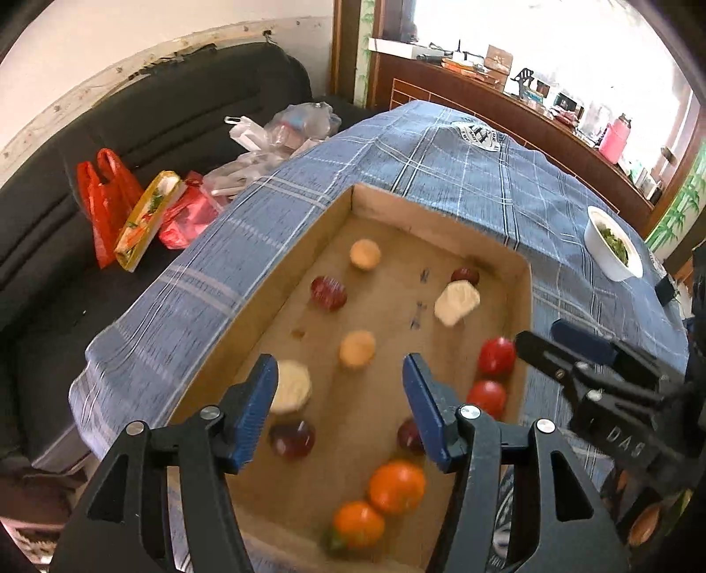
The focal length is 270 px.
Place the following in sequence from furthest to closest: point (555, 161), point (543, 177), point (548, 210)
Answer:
point (555, 161) → point (543, 177) → point (548, 210)

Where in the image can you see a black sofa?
(66, 220)

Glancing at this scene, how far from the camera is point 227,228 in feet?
0.823

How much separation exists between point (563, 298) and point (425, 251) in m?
0.194

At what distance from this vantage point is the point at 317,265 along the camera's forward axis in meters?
0.247

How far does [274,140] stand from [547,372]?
0.876m

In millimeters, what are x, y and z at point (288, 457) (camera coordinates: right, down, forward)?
(-32, 105, 145)

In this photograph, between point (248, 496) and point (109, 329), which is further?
point (109, 329)

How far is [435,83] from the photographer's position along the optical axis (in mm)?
725

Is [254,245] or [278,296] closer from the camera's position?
[278,296]

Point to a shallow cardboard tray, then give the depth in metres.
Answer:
(441,216), 0.251 metres

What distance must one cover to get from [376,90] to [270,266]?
1143 millimetres

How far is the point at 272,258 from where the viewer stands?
0.801ft

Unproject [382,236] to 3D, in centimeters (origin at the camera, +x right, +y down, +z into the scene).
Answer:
(4.4, -5.4, 27.3)

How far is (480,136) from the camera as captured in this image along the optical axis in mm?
443

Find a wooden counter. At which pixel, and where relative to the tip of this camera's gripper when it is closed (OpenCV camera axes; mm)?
(507, 105), offset (522, -607, 450)

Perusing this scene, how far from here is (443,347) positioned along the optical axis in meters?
0.210

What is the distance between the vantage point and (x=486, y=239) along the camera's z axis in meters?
0.240

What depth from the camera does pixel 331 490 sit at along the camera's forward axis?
0.146 metres

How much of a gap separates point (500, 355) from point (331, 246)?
0.181 m
